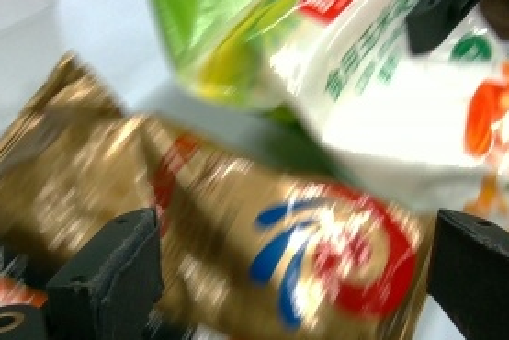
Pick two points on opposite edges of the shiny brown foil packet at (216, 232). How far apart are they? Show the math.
True span ≈ 18.4 cm
Edges: (3, 138), (416, 320)
Span in the image = √((416 − 3)² + (320 − 138)²) = 451 px
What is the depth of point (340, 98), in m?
0.164
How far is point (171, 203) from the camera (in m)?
0.151
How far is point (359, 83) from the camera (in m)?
0.168
